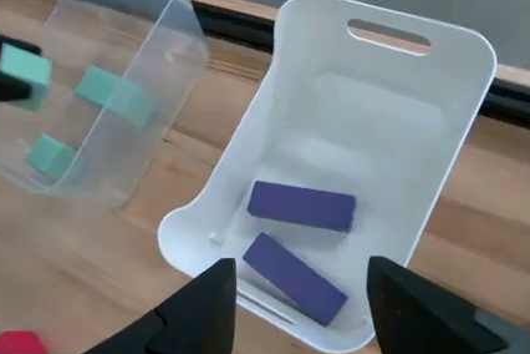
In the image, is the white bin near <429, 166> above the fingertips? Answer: Yes.
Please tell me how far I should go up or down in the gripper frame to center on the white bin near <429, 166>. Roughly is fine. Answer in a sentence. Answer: Go 2 cm down.
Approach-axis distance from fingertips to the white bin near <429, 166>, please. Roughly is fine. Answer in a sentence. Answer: It's 18 cm.
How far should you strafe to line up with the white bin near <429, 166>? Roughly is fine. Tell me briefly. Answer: Just about 10 cm to the right.
